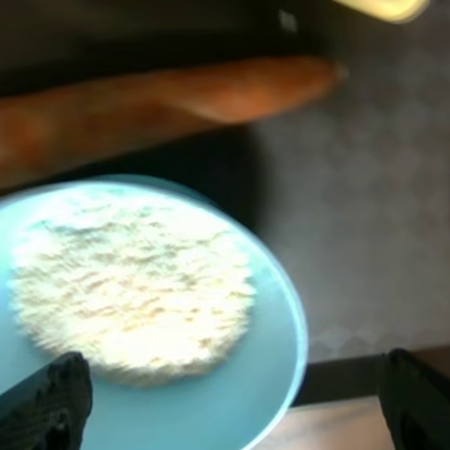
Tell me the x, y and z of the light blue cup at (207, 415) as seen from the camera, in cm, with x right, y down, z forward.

[-1.0, 7.7, 16.8]

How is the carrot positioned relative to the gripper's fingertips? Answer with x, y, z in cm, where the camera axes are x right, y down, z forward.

[-6.2, -5.9, 2.2]

